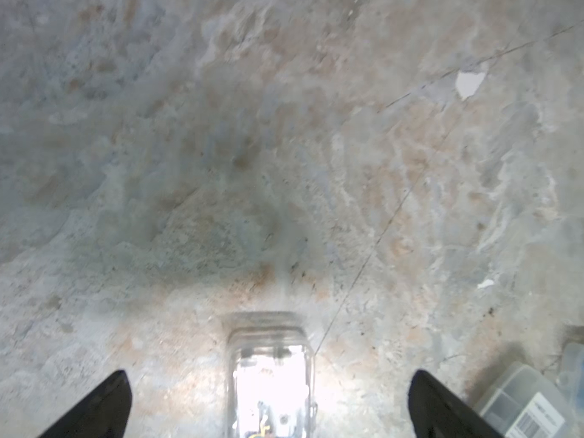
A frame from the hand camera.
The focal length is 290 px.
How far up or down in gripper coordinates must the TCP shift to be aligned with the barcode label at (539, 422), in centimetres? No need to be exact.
It's 8 centimetres down.
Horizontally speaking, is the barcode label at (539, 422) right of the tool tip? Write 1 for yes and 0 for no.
1
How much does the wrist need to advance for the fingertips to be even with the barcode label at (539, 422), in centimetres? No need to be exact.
Around 3 centimetres forward.
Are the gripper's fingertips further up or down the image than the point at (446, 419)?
In the image, the gripper's fingertips appear further up.
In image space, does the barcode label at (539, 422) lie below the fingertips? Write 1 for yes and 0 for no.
1.
